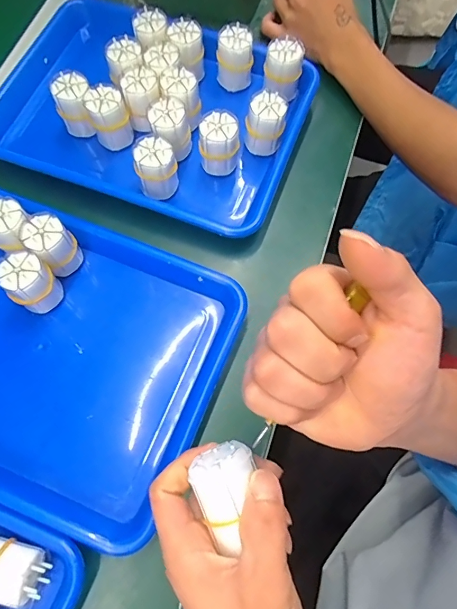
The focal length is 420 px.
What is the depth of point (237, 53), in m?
0.46
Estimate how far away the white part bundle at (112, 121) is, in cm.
44.6
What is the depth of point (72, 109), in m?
0.43
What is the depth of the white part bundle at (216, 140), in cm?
43.3
